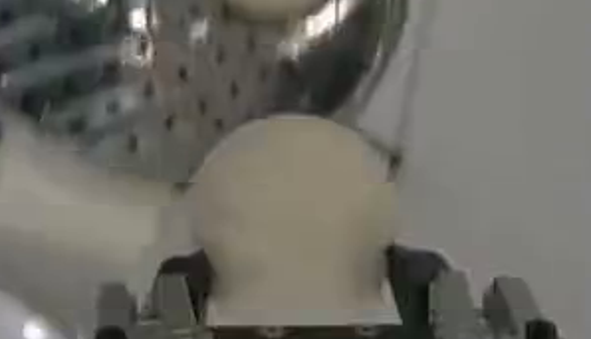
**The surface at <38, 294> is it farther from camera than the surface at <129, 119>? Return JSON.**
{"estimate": true}

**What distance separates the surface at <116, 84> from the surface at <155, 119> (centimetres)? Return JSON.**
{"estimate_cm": 3.1}

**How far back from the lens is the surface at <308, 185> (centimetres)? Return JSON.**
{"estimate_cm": 19.8}

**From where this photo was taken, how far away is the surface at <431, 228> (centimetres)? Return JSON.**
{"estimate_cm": 58.8}

